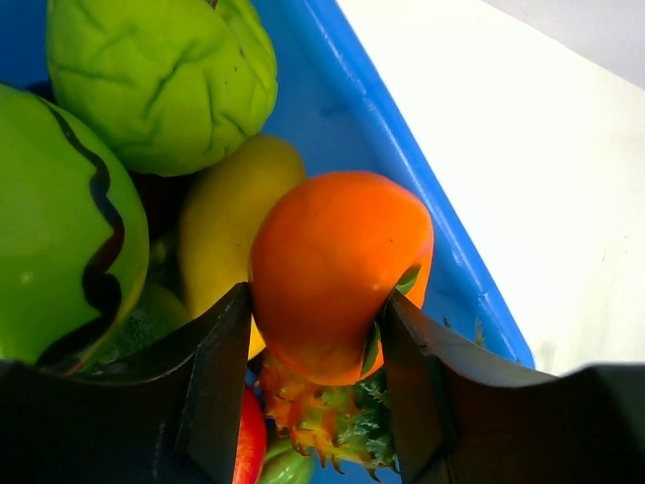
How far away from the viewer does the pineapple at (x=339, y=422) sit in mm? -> 185 mm
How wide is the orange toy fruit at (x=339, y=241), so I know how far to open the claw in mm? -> 47 mm
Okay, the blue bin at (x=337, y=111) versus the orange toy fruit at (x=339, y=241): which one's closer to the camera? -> the orange toy fruit
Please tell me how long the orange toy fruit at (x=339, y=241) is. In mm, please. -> 74 mm
